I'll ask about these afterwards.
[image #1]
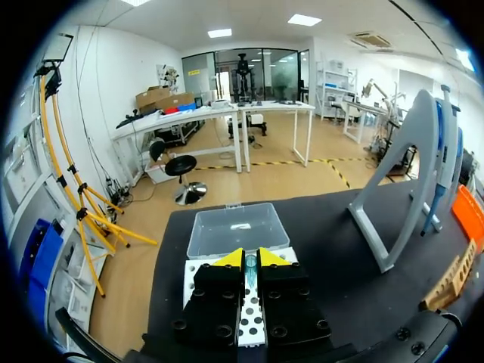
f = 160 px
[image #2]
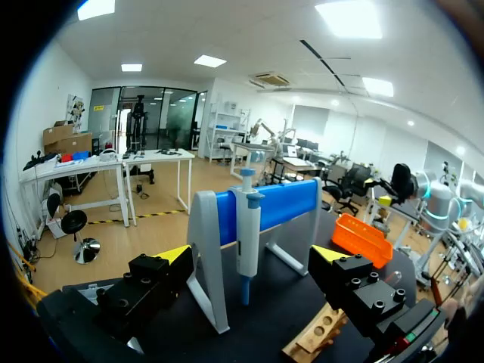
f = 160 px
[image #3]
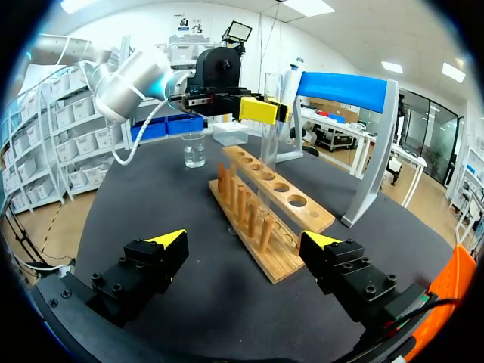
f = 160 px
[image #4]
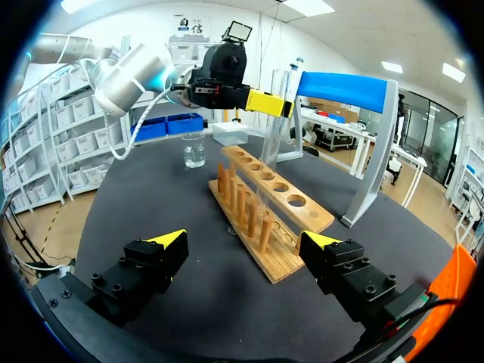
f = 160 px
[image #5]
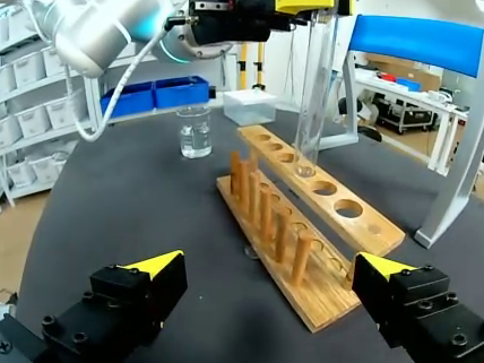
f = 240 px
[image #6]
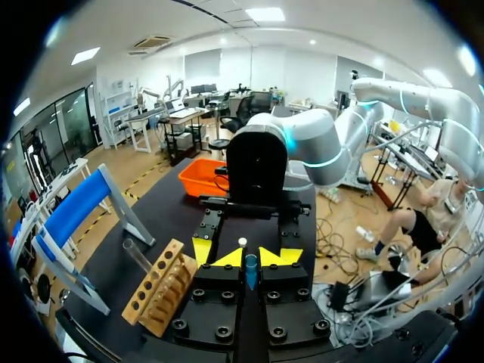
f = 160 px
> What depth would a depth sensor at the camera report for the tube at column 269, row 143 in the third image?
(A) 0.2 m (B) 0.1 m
A
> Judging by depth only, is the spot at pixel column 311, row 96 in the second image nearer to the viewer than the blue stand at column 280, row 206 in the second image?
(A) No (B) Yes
A
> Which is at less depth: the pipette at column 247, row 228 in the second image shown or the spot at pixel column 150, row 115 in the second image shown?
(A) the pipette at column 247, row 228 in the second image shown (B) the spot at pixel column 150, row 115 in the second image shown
A
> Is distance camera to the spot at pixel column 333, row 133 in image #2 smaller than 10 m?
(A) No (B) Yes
B
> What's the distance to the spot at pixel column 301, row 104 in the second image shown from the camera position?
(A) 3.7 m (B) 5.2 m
B
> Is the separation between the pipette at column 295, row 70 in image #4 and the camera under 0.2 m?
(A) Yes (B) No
B
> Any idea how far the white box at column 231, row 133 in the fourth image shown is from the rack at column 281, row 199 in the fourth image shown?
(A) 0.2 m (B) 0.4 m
B
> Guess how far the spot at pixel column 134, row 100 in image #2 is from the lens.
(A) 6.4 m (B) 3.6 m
B
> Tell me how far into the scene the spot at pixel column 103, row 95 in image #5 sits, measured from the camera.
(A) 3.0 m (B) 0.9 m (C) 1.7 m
C
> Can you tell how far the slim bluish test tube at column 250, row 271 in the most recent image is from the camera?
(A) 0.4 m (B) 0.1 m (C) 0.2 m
B
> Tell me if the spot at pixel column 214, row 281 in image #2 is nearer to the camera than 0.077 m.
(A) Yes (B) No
B
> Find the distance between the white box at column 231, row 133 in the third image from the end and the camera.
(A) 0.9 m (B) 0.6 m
B
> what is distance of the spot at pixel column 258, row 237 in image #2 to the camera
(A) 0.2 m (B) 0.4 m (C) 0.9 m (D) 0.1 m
A
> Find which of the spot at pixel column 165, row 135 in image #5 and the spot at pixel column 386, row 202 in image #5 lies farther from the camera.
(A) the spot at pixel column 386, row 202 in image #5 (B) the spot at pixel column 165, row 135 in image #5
B
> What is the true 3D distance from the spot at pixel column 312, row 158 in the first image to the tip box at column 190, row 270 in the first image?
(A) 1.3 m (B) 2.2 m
B
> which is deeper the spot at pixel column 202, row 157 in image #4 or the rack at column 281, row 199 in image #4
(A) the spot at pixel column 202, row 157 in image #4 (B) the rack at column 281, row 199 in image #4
A
